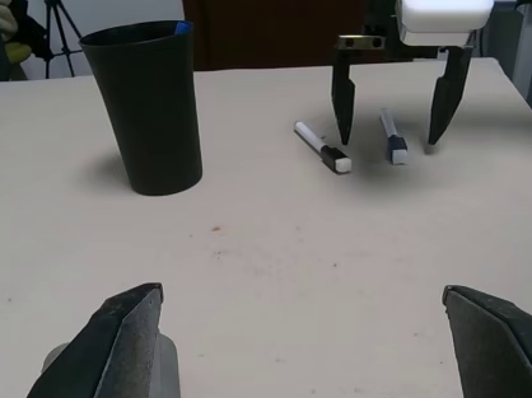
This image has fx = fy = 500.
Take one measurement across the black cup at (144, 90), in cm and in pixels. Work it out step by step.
True size ≈ 13.4 cm
Edges: (134, 24), (162, 195)
Size in pixels = √((162 − 134)² + (195 − 24)²) = 173 px
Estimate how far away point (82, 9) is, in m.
2.17
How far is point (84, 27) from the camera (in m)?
2.22
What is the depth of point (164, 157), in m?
0.37
